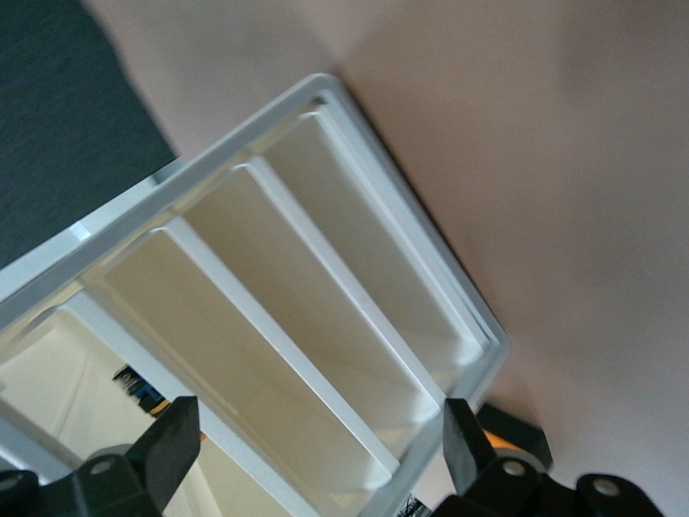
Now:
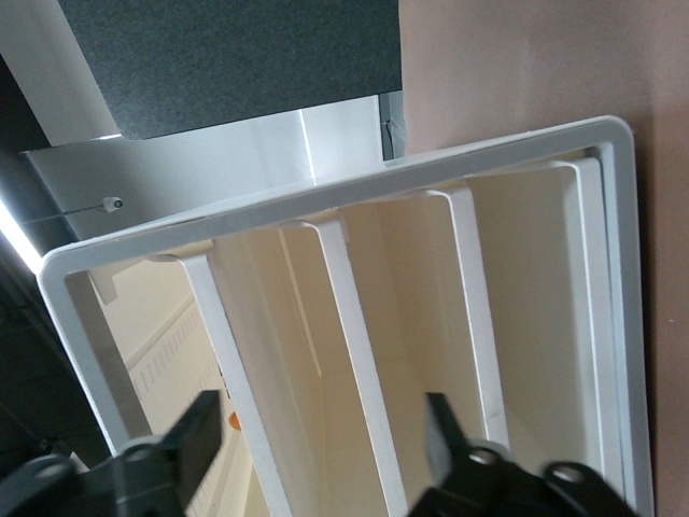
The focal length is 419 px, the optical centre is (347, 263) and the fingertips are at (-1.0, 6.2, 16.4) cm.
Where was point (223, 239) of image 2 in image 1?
[87, 272]
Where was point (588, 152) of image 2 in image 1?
[317, 102]
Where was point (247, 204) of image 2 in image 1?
[88, 238]
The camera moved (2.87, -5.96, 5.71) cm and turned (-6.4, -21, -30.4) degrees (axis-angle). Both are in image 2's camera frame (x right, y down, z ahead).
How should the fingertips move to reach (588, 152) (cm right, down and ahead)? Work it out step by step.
Match in image 1: (317, 102)
Lens distortion: small
With the camera's turn undone = (317, 102) rotated by (6.4, 21, 30.4) degrees = (584, 83)
Disparity in y = 83 - 152 = -69 px
Pixels from centre = 83 - 263 = -180 px
Depth = (focal length · move down - pixels from centre · move ahead) / disparity = (419 · (-5.96) - (-180) · 5.71) / (-69) = (-2497.24 - (-1027.8)) / (-69) = -1469.44 / (-69) = 21.3 cm
Right of the camera ≈ 12.4 cm
Down from the camera ≈ -5.7 cm
From the fingertips = (right, down, depth) - fingertips = (12.4, -5.7, 21.3) - (-1.0, 6.2, 16.4) = (13.4, -11.9, 4.9) cm
Between the fingers? no
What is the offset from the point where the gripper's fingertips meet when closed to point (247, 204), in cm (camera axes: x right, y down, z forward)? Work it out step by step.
Match in image 1: (88, 238)
Lens distortion: small
With the camera's turn undone = (88, 238) rotated by (6.4, 21, 30.4) degrees = (311, 120)
Disparity in y = 120 - 204 = -84 px
Pixels from centre = 120 - 263 = -143 px
Depth = (focal length · move down - pixels from centre · move ahead) / disparity = (419 · (-5.96) - (-143) · 5.71) / (-84) = (-2497.24 - (-816.53)) / (-84) = -1680.71 / (-84) = 20.0 cm
Right of the camera = (x - centre x) · depth / focal length = (247 - 347) · 20.0 / 419 = -4.8 cm
Down from the camera = (y - centre y) · depth / focal length = (204 - 263) · 20.0 / 419 = -2.8 cm
From the fingertips = (right, down, depth) - fingertips = (-4.8, -2.8, 20.0) - (-1.0, 6.2, 16.4) = (-3.8, -9.0, 3.6) cm
Between the fingers? no
